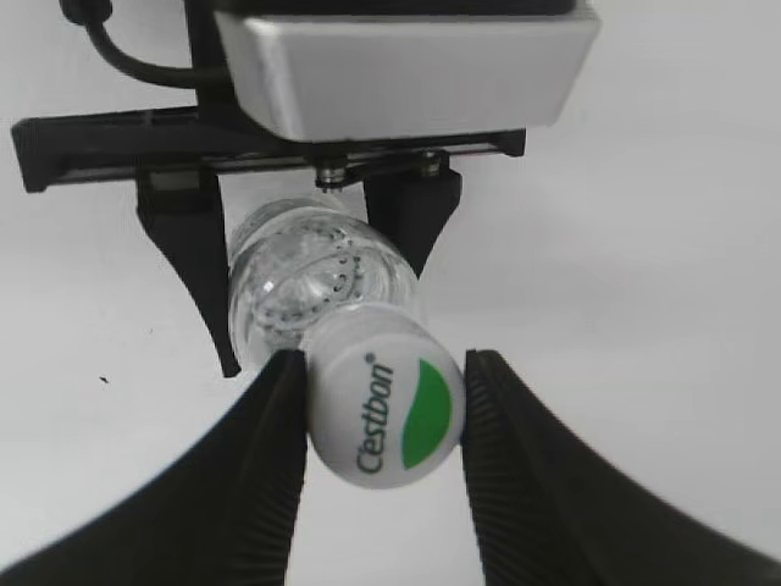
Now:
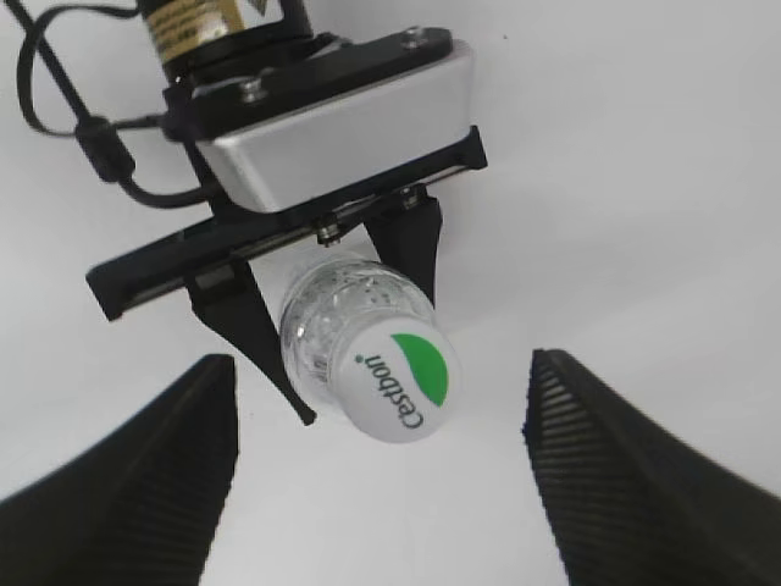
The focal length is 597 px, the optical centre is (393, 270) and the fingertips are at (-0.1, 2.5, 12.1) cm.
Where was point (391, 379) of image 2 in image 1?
[383, 403]
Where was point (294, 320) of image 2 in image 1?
[262, 266]
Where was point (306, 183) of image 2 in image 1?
[349, 117]
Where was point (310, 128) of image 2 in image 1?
[378, 46]
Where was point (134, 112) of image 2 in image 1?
out of view
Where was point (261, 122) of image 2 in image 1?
[318, 17]
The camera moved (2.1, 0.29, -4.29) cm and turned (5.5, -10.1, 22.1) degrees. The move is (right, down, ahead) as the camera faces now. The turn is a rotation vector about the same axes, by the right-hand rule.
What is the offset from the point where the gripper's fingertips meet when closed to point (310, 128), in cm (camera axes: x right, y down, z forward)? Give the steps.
Match in image 1: (378, 46)
Lens distortion: small
Without the rotation = (378, 46) rotated by (-5.5, 10.1, -22.1) degrees = (410, 110)
Disparity in x = 410 - 310 = 100 px
Pixels from centre = 410 - 393 = 17 px
Depth = (focal length * move right - pixels from centre * move ahead) / disparity = (597 * 2.1 - 17 * (-4.29)) / 100 = (1253.7 - (-72.93)) / 100 = 1326.63 / 100 = 13.3 cm
Right of the camera = (x - centre x) * depth / focal length = (310 - 393) * 13.3 / 597 = -1.8 cm
Down from the camera = (y - centre y) * depth / focal length = (128 - 270) * 13.3 / 597 = -3.2 cm
From the fingertips = (right, down, depth) - fingertips = (-1.8, -3.2, 13.3) - (-0.1, 2.5, 12.1) = (-1.7, -5.7, 1.2) cm
Between the fingers? no
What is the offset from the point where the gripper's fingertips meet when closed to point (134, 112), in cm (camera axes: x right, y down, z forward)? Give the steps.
Match in image 1: out of view, so can't triangulate
Estimated depth: about 28.9 cm
Right of the camera = (x - centre x) * depth / focal length = (134 - 393) * 28.9 / 597 = -12.5 cm
Down from the camera = (y - centre y) * depth / focal length = (112 - 270) * 28.9 / 597 = -7.6 cm
From the fingertips = (right, down, depth) - fingertips = (-12.5, -7.6, 28.9) - (-0.1, 2.5, 12.1) = (-12.4, -10.1, 16.8) cm
Between the fingers? no
